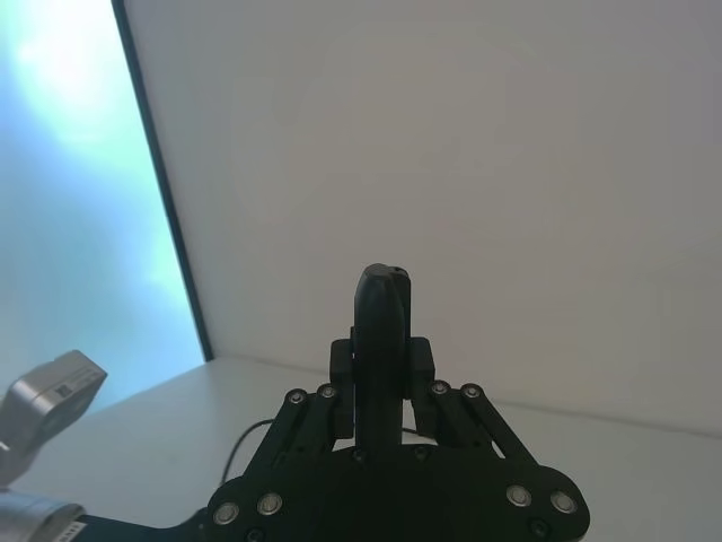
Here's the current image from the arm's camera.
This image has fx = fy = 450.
The spot at pixel (430, 414) has a depth from the camera of 5.7 inches.
From the lens, the bright bluish pane at (80, 202) is about 33.0 inches away.
The spot at pixel (430, 291) appears at a camera distance of 24.9 inches.
The difference in camera distance, the spot at pixel (209, 358) minus the spot at pixel (185, 414), is 11.9 inches.
Of the spot at pixel (331, 163) and the spot at pixel (702, 414), the one in front from the camera's view is the spot at pixel (702, 414).
The spot at pixel (200, 234) is at a depth of 35.6 inches.
distance from the spot at pixel (200, 234) to the bright bluish pane at (80, 202) is roughly 8.8 inches
